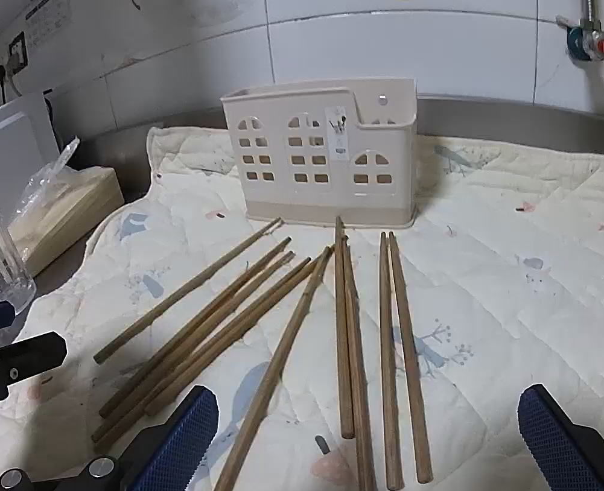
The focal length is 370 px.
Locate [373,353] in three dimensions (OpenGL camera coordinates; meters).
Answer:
(0.046, -0.072, -0.235)

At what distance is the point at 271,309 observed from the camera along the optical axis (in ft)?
0.96

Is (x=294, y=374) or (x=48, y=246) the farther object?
(x=48, y=246)

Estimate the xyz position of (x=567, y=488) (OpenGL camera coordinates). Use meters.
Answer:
(0.060, -0.057, -0.056)

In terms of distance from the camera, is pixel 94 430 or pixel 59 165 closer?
pixel 94 430

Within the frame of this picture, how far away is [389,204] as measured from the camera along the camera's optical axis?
1.161 feet

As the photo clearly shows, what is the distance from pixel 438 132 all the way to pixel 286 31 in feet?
0.77

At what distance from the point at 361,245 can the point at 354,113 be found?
12.3cm

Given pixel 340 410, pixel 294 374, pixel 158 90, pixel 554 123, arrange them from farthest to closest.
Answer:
pixel 158 90 → pixel 554 123 → pixel 294 374 → pixel 340 410

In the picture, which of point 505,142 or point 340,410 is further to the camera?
point 505,142

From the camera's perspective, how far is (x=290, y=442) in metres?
0.19

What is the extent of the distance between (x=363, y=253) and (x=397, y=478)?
210 mm

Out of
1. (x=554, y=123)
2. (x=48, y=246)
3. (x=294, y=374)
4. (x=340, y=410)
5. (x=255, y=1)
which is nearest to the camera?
(x=340, y=410)

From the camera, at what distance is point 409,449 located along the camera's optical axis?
6.71 inches

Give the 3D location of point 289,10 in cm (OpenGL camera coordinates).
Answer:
(-2.9, 30.1, -40.9)

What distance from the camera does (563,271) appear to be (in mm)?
267

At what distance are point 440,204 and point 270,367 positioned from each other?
0.27 metres

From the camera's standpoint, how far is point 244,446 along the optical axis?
186 millimetres

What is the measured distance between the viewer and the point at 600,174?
1.081 feet

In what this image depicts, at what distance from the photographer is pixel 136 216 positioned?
46.6cm

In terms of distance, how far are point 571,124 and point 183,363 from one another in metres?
0.47

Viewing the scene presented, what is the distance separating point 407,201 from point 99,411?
0.32m

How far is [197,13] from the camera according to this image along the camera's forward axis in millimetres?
445
